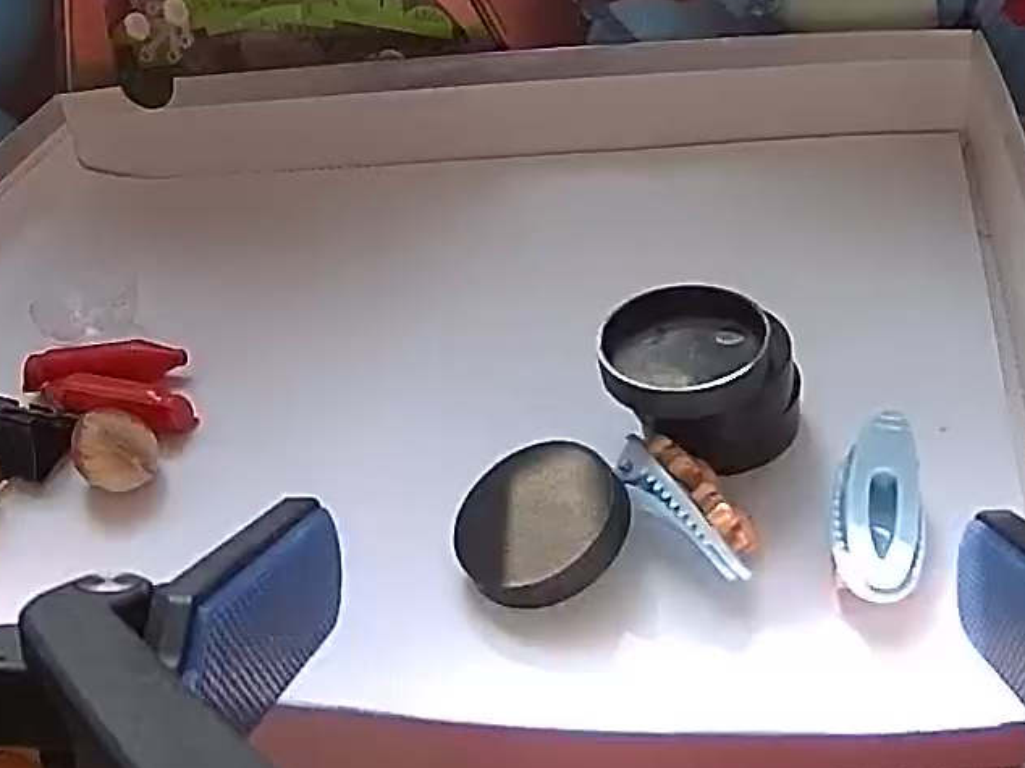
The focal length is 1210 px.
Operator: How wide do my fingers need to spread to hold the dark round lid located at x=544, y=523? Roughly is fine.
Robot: 3 centimeters
